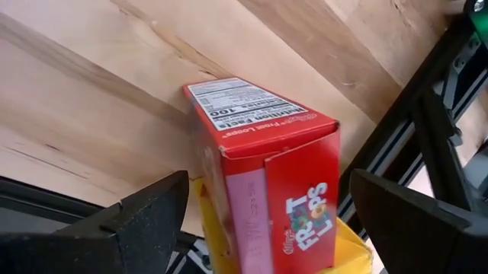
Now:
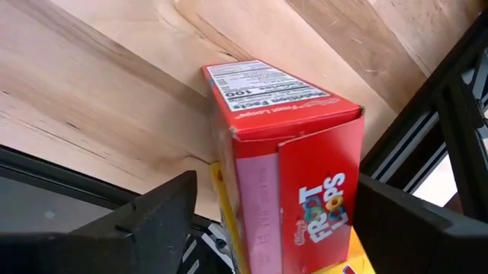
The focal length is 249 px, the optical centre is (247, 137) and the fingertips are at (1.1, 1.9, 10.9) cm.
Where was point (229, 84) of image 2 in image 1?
[212, 103]
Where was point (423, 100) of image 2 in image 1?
[400, 110]
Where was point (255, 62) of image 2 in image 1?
[234, 80]
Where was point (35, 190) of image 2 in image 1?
[12, 214]
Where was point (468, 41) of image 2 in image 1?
[437, 54]
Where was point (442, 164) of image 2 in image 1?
[422, 172]
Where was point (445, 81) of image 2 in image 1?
[419, 91]
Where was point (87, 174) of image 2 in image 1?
[68, 195]
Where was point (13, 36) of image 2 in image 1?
out of view
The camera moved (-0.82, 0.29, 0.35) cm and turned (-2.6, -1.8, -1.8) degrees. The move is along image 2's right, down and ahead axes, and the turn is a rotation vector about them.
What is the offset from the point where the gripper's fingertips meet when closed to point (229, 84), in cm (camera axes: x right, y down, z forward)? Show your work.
Match in image 1: (212, 103)
Lens distortion: small
With the camera's turn undone = (212, 103) rotated by (2.6, 1.8, 1.8) degrees = (221, 91)
Disparity in x = 221 - 229 = -8 px, too small to triangulate
Estimated depth ~ 11.1 cm
Right of the camera = (x - centre x) * depth / focal length = (229 - 247) * 11.1 / 249 = -0.8 cm
Down from the camera = (y - centre y) * depth / focal length = (84 - 137) * 11.1 / 249 = -2.4 cm
From the fingertips = (right, down, depth) - fingertips = (-0.8, -2.4, 11.1) - (1.1, 1.9, 10.9) = (-1.9, -4.3, 0.2) cm
Between the fingers? no
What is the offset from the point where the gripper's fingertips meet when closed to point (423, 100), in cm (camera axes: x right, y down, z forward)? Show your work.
Match in image 1: (400, 110)
Lens distortion: small, but there's too little parallax to triangulate reliably
Estimated depth ~ 22.9 cm
Right of the camera ~ 16.4 cm
Down from the camera ~ -3.4 cm
From the fingertips = (right, down, depth) - fingertips = (16.4, -3.4, 22.9) - (1.1, 1.9, 10.9) = (15.3, -5.3, 12.0) cm
Between the fingers? no
